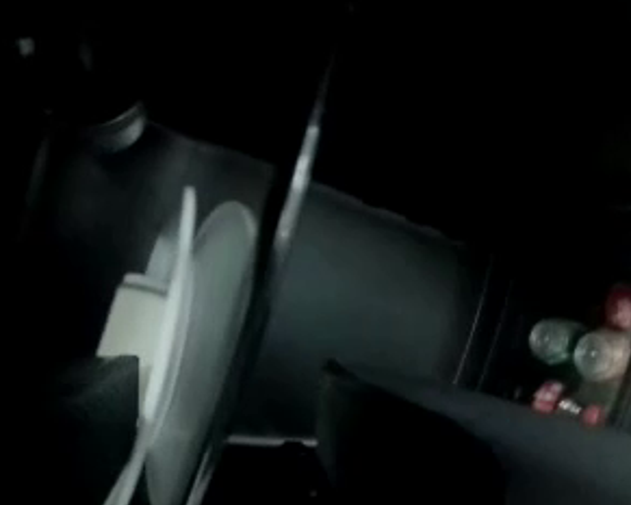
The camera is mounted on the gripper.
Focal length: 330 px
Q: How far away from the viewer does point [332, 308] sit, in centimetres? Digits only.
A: 34.0
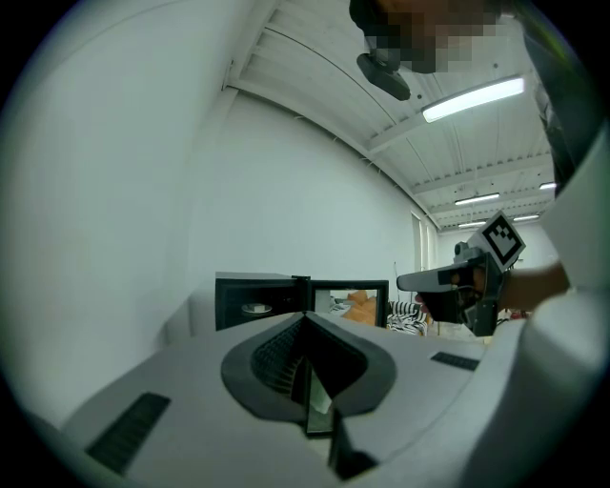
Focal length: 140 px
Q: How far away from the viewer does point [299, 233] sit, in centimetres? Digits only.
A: 128.5
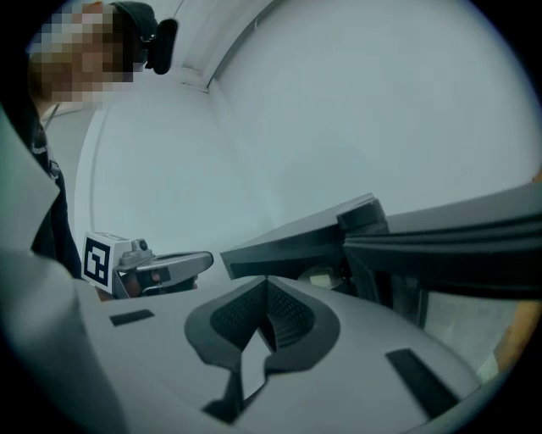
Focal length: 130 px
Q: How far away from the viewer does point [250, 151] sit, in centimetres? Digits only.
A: 84.9
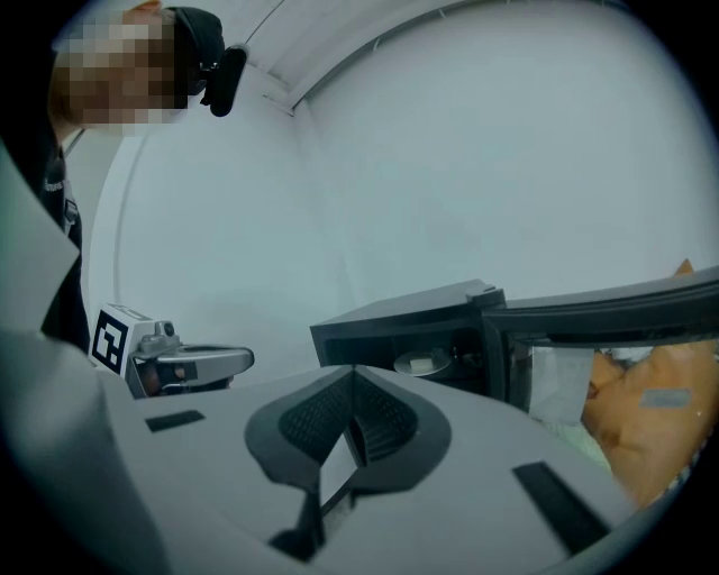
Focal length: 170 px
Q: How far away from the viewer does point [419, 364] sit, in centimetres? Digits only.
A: 38.8
